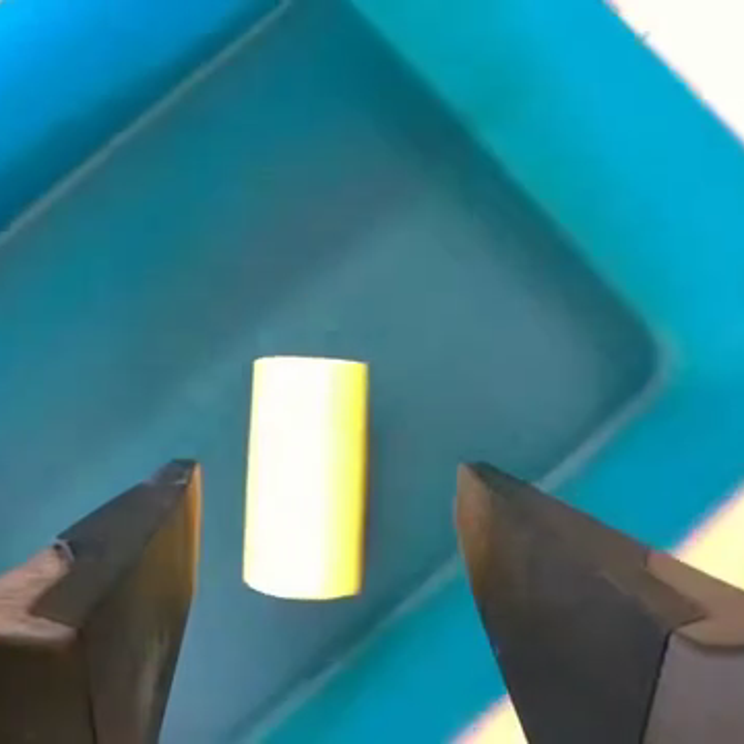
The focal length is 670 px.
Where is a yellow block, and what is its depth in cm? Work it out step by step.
Position in the image: (306, 476)
Opposite edges: (302, 600), (310, 358)
Size in the image = sqrt((310 - 302)^2 + (600 - 358)^2) = 242 px
Actual size: about 6.7 cm
Distance = focal length * actual size / size in the image = 670 * 6.7 / 242 = 18.5 cm
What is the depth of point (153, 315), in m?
0.21
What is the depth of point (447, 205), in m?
0.21
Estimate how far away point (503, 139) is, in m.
0.20
